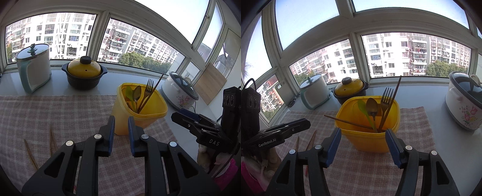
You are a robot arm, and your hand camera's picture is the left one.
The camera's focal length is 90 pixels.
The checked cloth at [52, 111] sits 0.250 metres from the camera.
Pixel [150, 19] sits 0.359 metres from the camera.
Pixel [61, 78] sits 0.377 metres from the camera.
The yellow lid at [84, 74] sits 0.317 metres from the camera.
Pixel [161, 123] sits 0.388 metres from the camera.
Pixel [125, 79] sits 0.562 metres from the camera.
